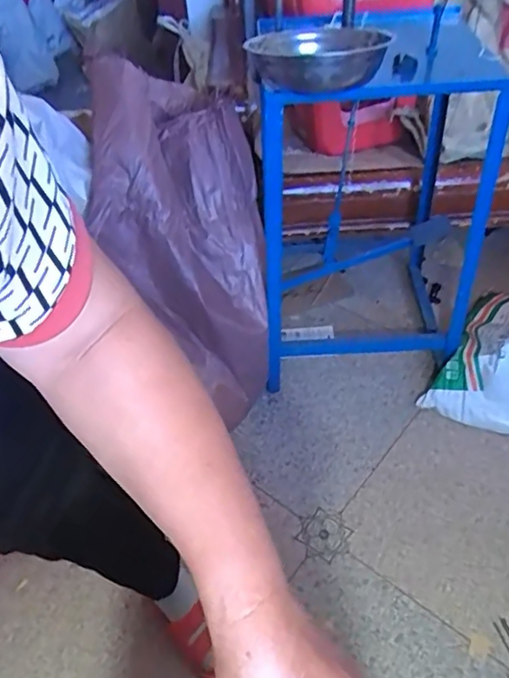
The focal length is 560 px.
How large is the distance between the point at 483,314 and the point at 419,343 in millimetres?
213

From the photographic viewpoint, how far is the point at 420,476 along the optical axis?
119.5 cm

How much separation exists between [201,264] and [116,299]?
0.834m

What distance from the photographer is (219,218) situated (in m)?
1.138

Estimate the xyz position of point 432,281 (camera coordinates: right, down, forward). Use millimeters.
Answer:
(534, -173, 1666)

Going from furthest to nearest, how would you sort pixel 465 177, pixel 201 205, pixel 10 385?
pixel 465 177 → pixel 201 205 → pixel 10 385

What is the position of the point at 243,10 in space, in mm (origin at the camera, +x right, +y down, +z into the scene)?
(-34, -1020, 1751)

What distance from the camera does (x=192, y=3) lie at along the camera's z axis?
1831 mm

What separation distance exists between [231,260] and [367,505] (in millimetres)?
583

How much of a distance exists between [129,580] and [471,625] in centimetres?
60.5

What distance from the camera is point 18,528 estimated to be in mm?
601

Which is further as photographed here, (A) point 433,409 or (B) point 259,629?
(A) point 433,409

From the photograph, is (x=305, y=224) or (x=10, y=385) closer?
(x=10, y=385)

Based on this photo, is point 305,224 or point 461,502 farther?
point 305,224

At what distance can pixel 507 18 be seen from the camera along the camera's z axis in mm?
1394

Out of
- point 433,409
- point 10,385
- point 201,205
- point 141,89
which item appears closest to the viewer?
point 10,385

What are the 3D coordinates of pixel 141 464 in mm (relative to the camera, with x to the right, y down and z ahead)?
(-63, 70, 310)

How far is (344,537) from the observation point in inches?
43.69

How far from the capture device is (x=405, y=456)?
4.030ft

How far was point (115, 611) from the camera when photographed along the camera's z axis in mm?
1044

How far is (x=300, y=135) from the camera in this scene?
174.2 cm

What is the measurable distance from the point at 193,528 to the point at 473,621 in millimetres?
902

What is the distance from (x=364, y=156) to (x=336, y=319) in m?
0.494
